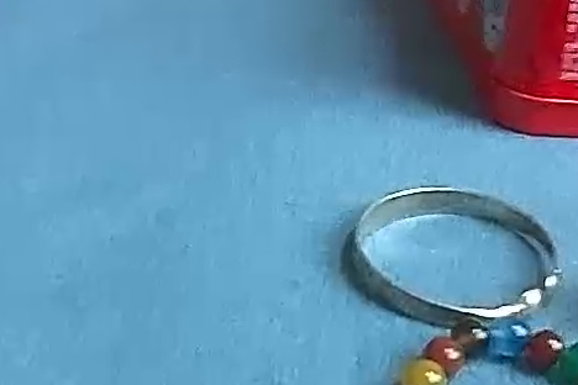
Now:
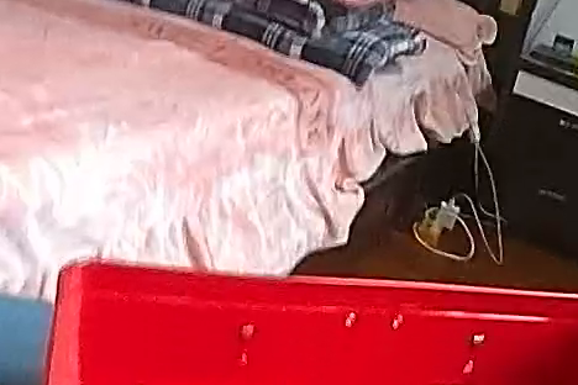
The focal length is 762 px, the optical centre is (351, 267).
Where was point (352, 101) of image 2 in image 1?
out of view
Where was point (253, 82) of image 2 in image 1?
out of view
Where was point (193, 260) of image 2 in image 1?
hidden
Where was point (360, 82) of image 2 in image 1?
out of view
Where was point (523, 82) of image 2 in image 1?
out of view
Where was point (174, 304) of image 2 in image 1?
out of view
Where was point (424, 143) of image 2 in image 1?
out of view
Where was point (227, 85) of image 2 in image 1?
out of view
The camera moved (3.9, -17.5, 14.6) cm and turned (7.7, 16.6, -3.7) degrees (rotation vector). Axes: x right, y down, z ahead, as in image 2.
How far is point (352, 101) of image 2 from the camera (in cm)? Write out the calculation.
In image 1: out of view, so can't triangulate
Depth by eye ≈ 128.9 cm
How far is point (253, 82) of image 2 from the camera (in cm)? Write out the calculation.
In image 1: out of view, so can't triangulate
Depth by eye ≈ 106.2 cm
